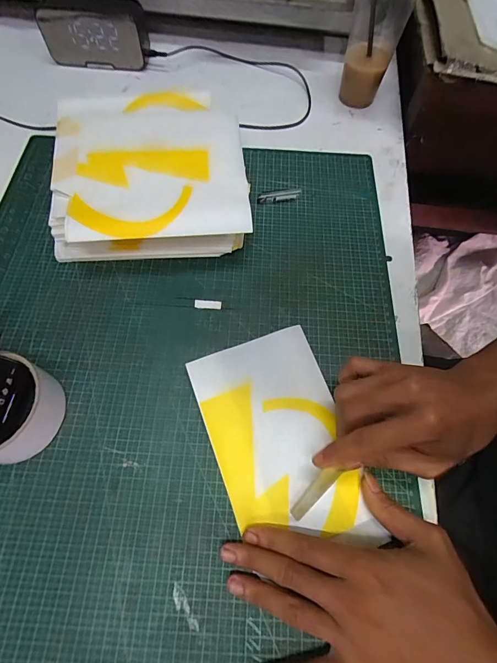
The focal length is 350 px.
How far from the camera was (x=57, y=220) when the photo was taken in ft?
1.136

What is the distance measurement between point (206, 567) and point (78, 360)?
8.37 inches

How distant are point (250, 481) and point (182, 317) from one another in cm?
17.0

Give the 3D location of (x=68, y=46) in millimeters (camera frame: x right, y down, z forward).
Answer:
(-272, -430, 530)

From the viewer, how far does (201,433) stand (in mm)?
310

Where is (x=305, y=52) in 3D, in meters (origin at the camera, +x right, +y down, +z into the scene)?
(0.093, -0.460, 0.578)

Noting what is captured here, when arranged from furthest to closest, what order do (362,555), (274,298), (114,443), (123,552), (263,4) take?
(263,4) > (274,298) > (114,443) > (123,552) > (362,555)

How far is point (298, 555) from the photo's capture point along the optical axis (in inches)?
10.17

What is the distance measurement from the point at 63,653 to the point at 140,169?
1.361ft

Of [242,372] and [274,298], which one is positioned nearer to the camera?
[242,372]

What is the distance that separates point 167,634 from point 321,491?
0.151m

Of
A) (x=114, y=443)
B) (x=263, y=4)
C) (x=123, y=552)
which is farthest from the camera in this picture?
(x=263, y=4)

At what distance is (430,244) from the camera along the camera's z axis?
1.215 m

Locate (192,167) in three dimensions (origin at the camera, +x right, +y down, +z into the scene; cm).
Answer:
(-6.0, -17.6, 37.6)

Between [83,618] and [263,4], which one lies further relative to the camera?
[263,4]

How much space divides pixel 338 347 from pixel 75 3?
0.598 meters

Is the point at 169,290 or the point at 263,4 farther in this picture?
the point at 263,4

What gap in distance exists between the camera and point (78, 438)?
0.307 metres

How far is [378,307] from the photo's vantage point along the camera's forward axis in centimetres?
36.7

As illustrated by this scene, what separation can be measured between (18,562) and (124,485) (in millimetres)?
90

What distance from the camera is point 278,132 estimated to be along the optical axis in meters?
0.478

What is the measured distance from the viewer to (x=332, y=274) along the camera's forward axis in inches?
15.14

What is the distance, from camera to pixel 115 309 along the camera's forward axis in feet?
1.187
